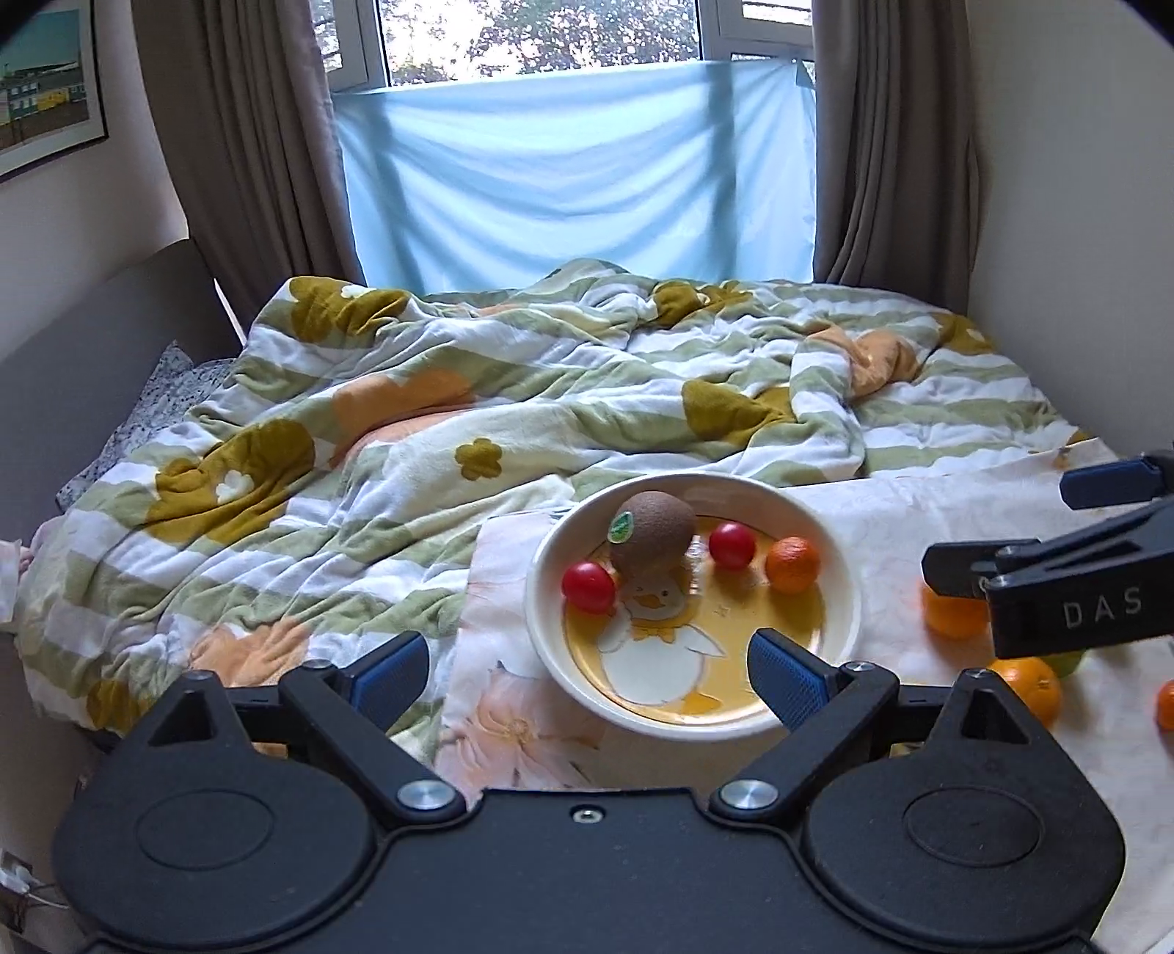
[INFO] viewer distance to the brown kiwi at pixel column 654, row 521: 32 cm
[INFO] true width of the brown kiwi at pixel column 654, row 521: 6 cm
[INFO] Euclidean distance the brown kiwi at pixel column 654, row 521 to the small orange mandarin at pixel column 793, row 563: 9 cm
